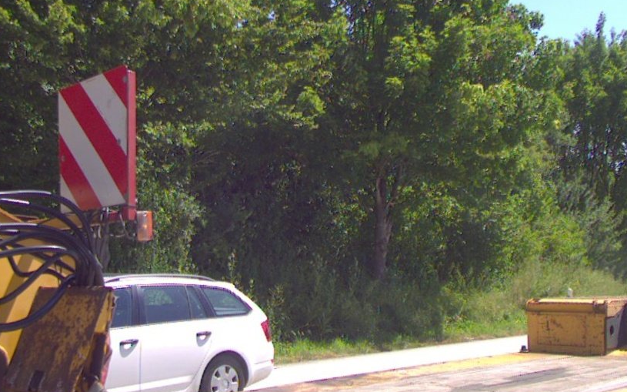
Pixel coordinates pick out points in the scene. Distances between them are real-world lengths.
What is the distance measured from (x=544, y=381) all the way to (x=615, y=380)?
62 centimetres

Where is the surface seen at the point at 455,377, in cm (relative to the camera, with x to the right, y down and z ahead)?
(123, 154, 683)

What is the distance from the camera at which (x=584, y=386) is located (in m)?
6.32

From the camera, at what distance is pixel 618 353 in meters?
9.36

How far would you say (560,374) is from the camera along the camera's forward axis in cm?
713

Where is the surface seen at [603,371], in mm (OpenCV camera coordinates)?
(2663, 1591, 7426)

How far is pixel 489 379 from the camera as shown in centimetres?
678

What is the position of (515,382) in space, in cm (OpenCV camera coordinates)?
(169, 154, 670)

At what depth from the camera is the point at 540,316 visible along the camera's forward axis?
1018cm

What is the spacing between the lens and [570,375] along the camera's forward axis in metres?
7.15

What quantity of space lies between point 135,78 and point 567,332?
8.60m

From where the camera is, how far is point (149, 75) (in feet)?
7.78

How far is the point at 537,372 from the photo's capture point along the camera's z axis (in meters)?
7.40

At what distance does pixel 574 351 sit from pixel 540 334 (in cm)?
63

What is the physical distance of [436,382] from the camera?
21.6ft

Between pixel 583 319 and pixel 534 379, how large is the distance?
3.37 metres
